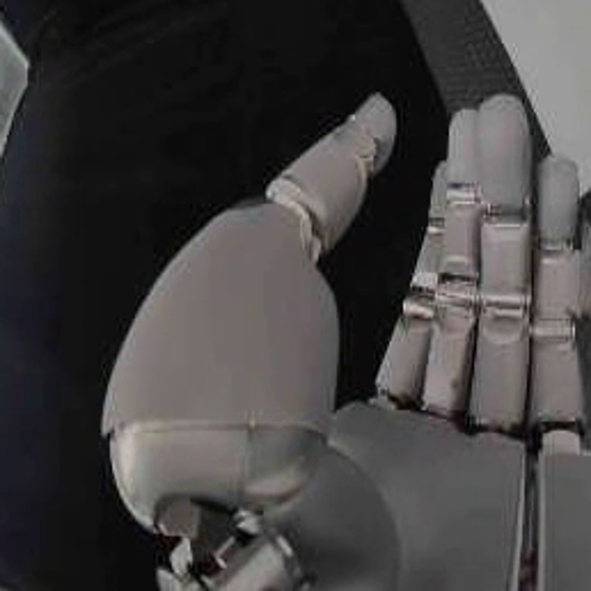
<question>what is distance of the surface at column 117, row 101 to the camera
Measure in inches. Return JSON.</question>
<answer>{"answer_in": 36.3}</answer>
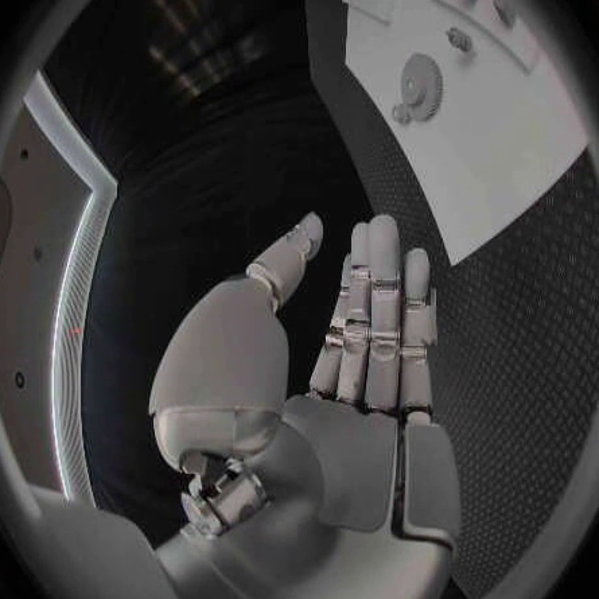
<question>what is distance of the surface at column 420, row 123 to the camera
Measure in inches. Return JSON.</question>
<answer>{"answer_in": 5.6}</answer>
